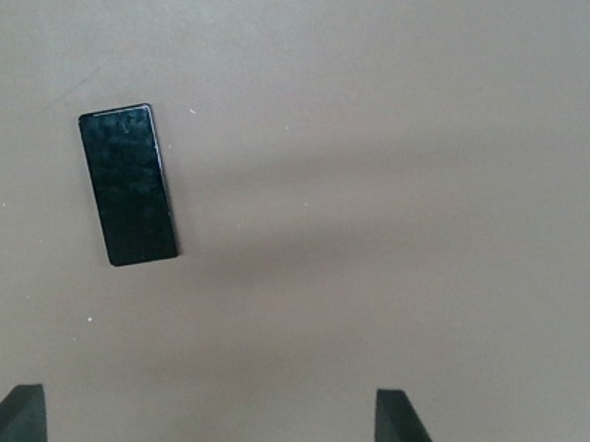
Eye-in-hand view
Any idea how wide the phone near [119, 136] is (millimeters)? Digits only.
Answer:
72
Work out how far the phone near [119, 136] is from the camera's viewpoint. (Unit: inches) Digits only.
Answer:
21.8
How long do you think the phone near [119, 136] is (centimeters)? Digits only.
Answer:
15.8
